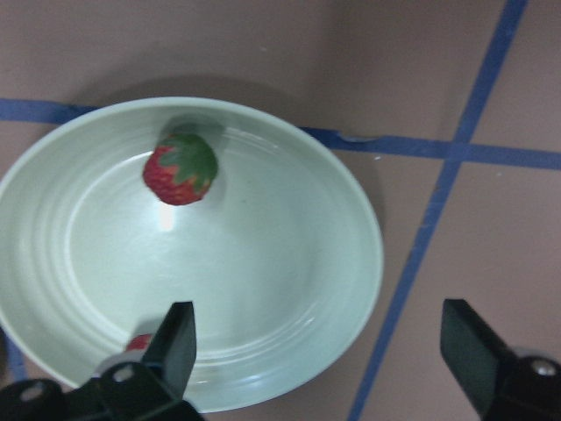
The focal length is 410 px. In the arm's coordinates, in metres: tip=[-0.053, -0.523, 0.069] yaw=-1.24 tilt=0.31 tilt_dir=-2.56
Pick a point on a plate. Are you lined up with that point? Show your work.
Plate: pixel (275, 256)
Going straight down, the gripper lands at: (300, 219)
Gap right in the image ≈ -0.015 m
Gap up in the image ≈ -0.025 m
Image right, in the arm's axes = (cos(yaw), sin(yaw)) = (cos(-1.24), sin(-1.24)) = (0.325, -0.946)
Image up, in the arm's axes = (-sin(yaw), cos(yaw)) = (0.946, 0.325)
Move = gap right × image right + gap up × image up = -0.015 × (0.325, -0.946) + (-0.025) × (0.946, 0.325) = (-0.029, 0.006) m
New position = tip + move = (-0.053, -0.523) + (-0.029, 0.006) = (-0.082, -0.517) m
Distance to move = √((-0.029)² + 0.006²) = 0.030 m
Lined up (within 0.02 m)? 0.030 ≥ 0.02, so no
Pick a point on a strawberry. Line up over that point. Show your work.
Strawberry: pixel (180, 171)
Going straight down, the gripper lands at: (300, 219)
Gap right in the image ≈ -0.054 m
Gap up in the image ≈ 0.041 m
Image right, in the arm's axes = (cos(yaw), sin(yaw)) = (cos(-1.24), sin(-1.24)) = (0.325, -0.946)
Image up, in the arm's axes = (-sin(yaw), cos(yaw)) = (0.946, 0.325)
Move = gap right × image right + gap up × image up = -0.054 × (0.325, -0.946) + 0.041 × (0.946, 0.325) = (0.021, 0.064) m
New position = tip + move = (-0.053, -0.523) + (0.021, 0.064) = (-0.032, -0.459) m
Distance to move = √(0.021² + 0.064²) = 0.067 m
Lined up before the move (within 0.02 m)? 0.067 ≥ 0.02, so no
